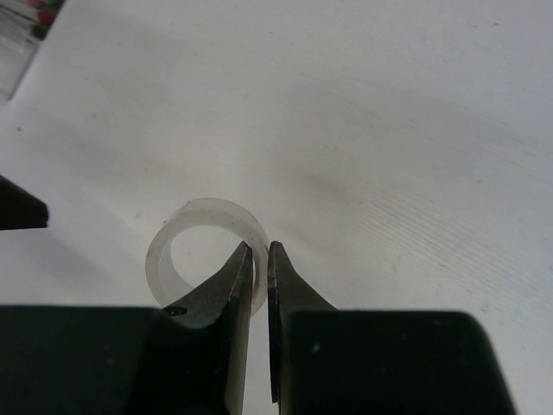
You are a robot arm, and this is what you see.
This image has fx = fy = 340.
Seen from the camera, which is farther off, the point at (439,265) or the point at (329,58)?
Answer:
My answer is the point at (329,58).
Seen from the camera, which is farther off, the point at (199,182) or the point at (418,233)?
Answer:
My answer is the point at (199,182).
Seen from the camera, which is farther off, the point at (238,53) or the point at (439,33)?
Answer:
My answer is the point at (238,53).
Find the real distance, not the image one, between the point at (315,231) and the point at (238,53). Answer in inches. Roughly is fine.
Answer:
That's roughly 7 inches.
Tell me the distance between the camera and the point at (315,231). Answer in inches. Roughly is fine.
Answer:
Close to 11 inches.
Quick check: how far is the point at (439,265) from the point at (329,58) in inches? Roughly is fine.
Answer:
Roughly 8 inches.
Please estimate how far the point at (418,233) lies from the point at (199,182). Answer in inches. Roughly is fine.
Answer:
Around 8 inches.
